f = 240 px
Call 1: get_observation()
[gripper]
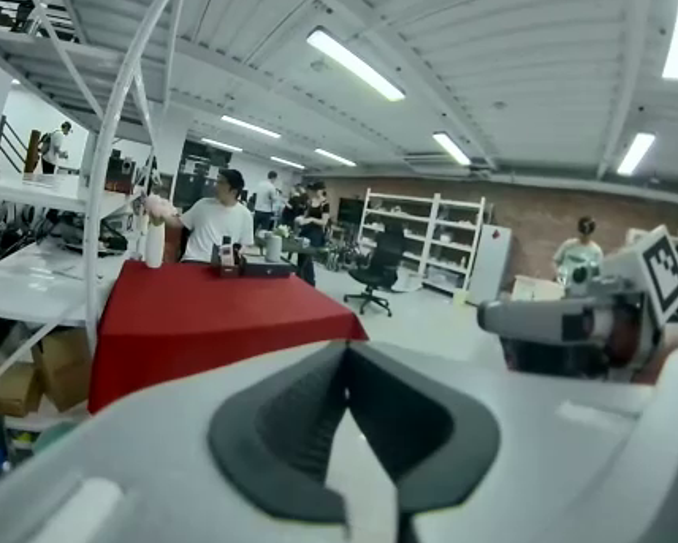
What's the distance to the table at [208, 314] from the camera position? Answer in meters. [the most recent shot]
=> Approx. 0.68 meters
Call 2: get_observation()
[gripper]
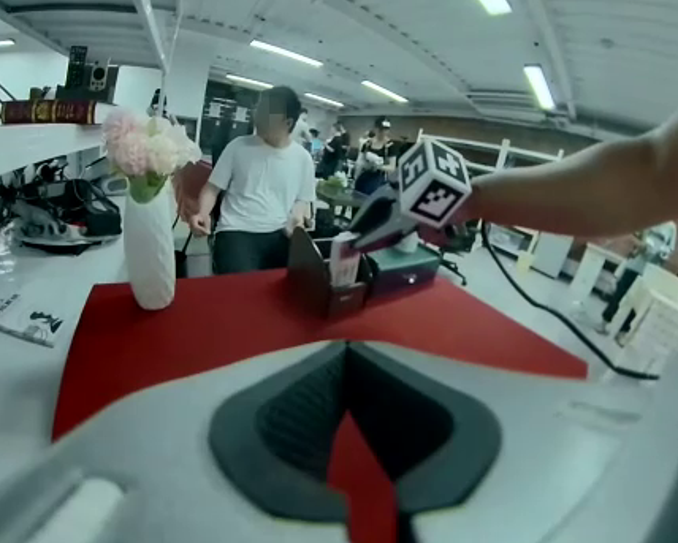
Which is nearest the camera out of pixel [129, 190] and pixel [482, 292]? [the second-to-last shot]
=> Pixel [129, 190]
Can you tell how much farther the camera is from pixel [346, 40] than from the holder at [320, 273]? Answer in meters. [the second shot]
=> Approx. 2.15 meters
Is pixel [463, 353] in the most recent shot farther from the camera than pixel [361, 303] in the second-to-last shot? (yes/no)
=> No
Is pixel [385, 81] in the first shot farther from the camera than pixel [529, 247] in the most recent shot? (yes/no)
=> No
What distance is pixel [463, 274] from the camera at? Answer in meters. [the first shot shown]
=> Approx. 4.36 meters
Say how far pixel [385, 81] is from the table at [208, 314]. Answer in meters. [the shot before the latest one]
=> Approx. 2.43 meters
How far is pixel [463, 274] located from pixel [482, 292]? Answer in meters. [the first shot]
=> Approx. 0.50 meters
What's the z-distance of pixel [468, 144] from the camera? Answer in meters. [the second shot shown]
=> Approx. 3.91 meters
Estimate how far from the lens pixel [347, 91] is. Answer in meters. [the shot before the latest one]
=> Approx. 2.73 meters
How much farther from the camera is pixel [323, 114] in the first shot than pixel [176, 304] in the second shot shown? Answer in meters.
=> 2.91 meters
